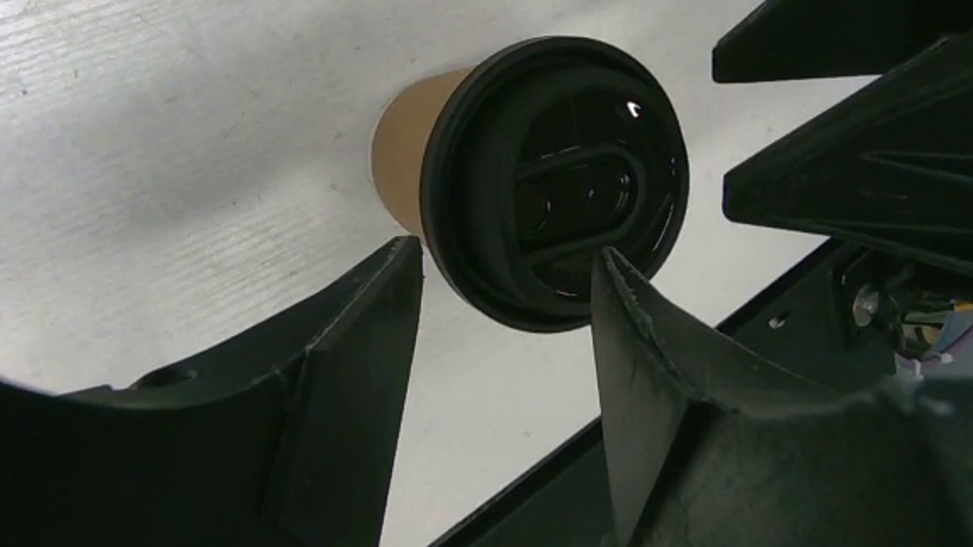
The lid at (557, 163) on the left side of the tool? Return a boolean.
False
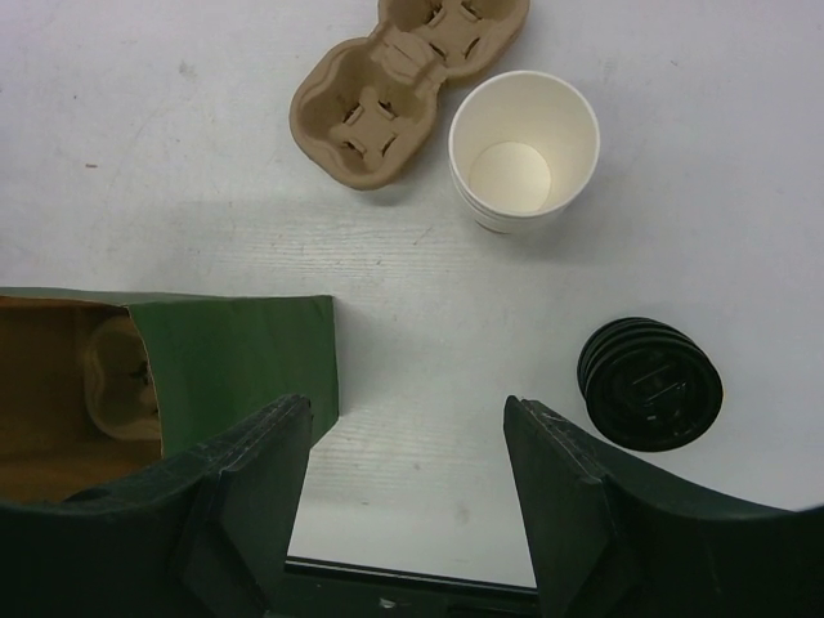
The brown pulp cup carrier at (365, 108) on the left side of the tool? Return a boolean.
True
